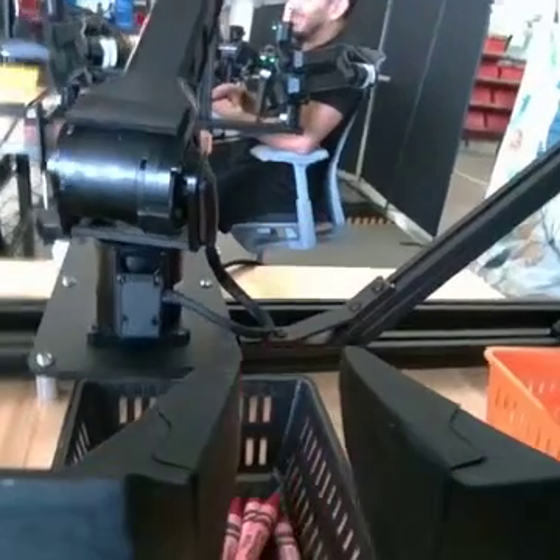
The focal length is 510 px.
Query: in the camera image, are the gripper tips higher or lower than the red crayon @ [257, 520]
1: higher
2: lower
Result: 1
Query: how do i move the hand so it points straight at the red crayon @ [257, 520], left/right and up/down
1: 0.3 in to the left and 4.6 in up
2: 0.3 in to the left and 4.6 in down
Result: 2
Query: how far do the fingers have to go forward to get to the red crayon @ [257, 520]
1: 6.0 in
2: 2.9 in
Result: 2
